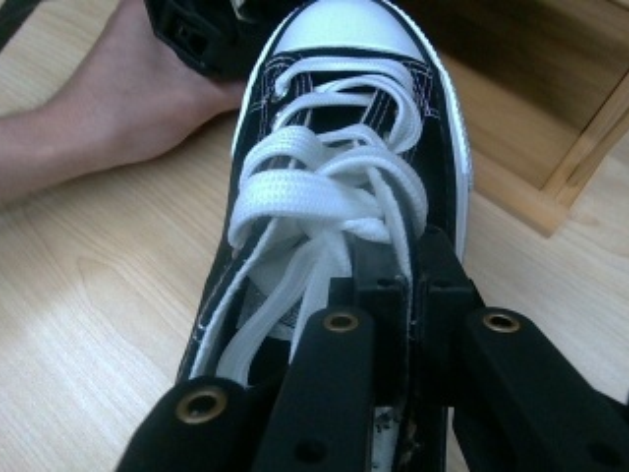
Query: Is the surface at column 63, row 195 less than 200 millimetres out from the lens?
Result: no
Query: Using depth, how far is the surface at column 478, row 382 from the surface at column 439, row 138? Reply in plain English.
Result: The surface at column 439, row 138 lies at a distance from the surface at column 478, row 382 of about 94 millimetres.
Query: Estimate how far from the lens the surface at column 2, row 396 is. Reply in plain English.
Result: The surface at column 2, row 396 has a depth from the camera of 248 millimetres.
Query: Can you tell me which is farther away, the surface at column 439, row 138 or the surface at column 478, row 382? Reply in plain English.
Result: From the camera's viewpoint, the farther of the surface at column 439, row 138 and the surface at column 478, row 382 is the surface at column 439, row 138.
